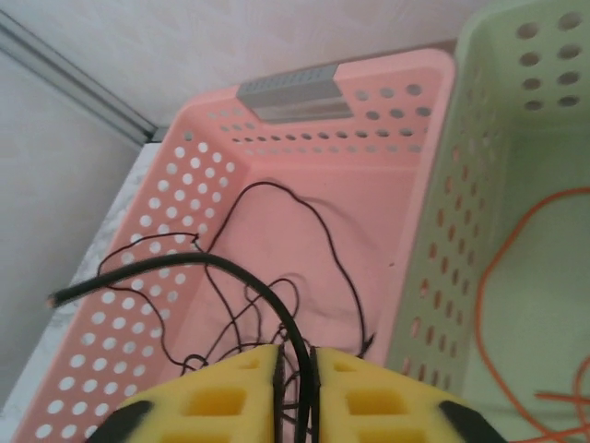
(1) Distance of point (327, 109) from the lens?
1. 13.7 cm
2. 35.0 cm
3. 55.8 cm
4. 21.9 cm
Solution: 4
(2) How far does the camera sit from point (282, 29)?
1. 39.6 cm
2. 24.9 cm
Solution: 2
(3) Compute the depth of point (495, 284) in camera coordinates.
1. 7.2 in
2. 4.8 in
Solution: 1
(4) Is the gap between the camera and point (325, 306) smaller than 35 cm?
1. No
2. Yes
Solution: 2
